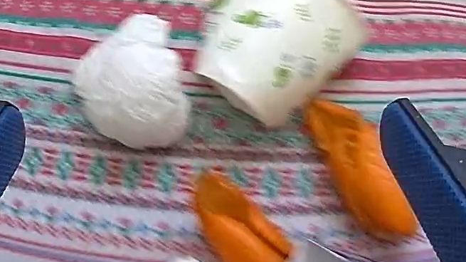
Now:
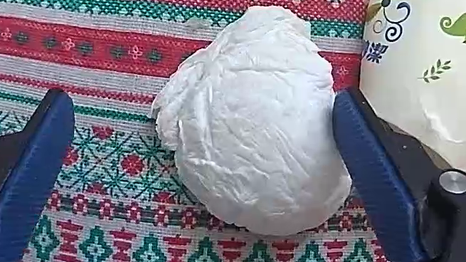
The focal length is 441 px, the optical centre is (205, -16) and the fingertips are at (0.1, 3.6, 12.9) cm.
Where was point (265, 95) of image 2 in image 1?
[135, 69]
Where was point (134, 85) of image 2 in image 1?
[65, 64]
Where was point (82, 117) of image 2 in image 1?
[32, 81]
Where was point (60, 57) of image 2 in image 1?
[25, 49]
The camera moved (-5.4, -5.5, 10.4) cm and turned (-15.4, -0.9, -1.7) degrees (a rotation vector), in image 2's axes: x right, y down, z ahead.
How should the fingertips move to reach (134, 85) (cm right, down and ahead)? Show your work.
Same point in image 1: (65, 64)
Lens distortion: small
With the camera's turn undone = (65, 64) rotated by (15.4, 0.9, 1.7) degrees = (74, -60)
Disparity in y = -60 - 85 = -145 px
Pixels from centre = -60 - (-16) = -44 px
Depth = (focal length · move down - pixels from centre · move ahead) / disparity = (441 · (-5.5) - (-44) · 10.4) / (-145) = (-2425.5 - (-457.6)) / (-145) = -1967.9 / (-145) = 13.6 cm
Right of the camera = (x - centre x) · depth / focal length = (134 - 205) · 13.6 / 441 = -2.2 cm
Down from the camera = (y - centre y) · depth / focal length = (85 - (-16)) · 13.6 / 441 = 3.1 cm
From the fingertips = (right, down, depth) - fingertips = (-2.2, 3.1, 13.6) - (0.1, 3.6, 12.9) = (-2.3, -0.5, 0.7) cm
Is that point where the fingertips would close? maybe
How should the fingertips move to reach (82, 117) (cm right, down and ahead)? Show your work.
Same point in image 1: (32, 81)
Lens distortion: significant, but it mostly cancels in the depth
With the camera's turn undone = (32, 81) rotated by (15.4, 0.9, 1.7) degrees = (42, -44)
Disparity in y = -44 - 117 = -161 px
Pixels from centre = -44 - (-16) = -28 px
Depth = (focal length · move down - pixels from centre · move ahead) / disparity = (441 · (-5.5) - (-28) · 10.4) / (-161) = (-2425.5 - (-291.2)) / (-161) = -2134.3 / (-161) = 13.3 cm
Right of the camera ≈ -4.0 cm
Down from the camera ≈ 4.3 cm
From the fingertips = (right, down, depth) - fingertips = (-4.0, 4.3, 13.3) - (0.1, 3.6, 12.9) = (-4.1, 0.7, 0.4) cm
Is that point where the fingertips would close? maybe
